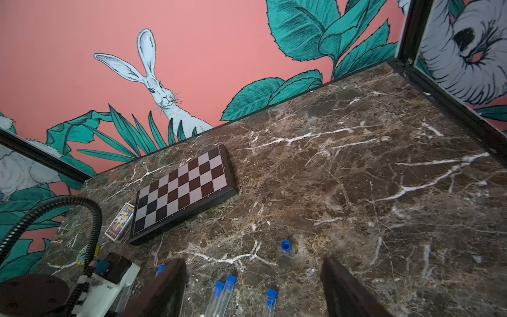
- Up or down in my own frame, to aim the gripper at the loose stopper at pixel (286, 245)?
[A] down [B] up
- A
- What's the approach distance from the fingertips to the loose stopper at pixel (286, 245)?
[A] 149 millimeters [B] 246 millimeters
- A
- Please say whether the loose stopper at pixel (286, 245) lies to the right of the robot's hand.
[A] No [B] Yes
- B
